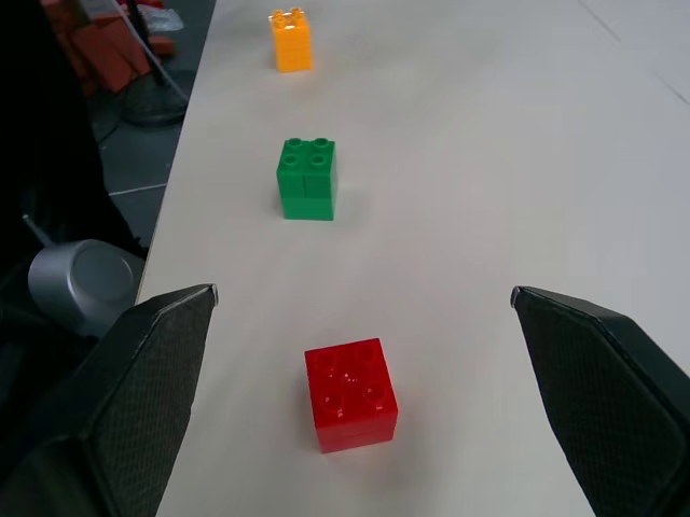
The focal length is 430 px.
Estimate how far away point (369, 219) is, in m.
0.260
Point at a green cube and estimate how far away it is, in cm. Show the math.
Position in the image: (305, 179)
Endpoints: (305, 140), (305, 219)
Apparent size = 219 - 140 = 79 px
True size ≈ 4.6 cm
Depth = focal length · true size / apparent size = 430 · 4.6 / 79 = 25.0 cm
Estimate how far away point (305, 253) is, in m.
0.246
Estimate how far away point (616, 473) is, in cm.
6.6
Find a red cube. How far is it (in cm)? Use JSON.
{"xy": [349, 394], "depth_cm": 15.6}
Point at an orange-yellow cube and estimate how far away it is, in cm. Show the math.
Position in the image: (290, 40)
Endpoints: (273, 42), (309, 38)
Apparent size = √((309 - 273)² + (42 - 38)²) = 36 px
True size ≈ 3.0 cm
Depth = focal length · true size / apparent size = 430 · 3.0 / 36 = 35.8 cm
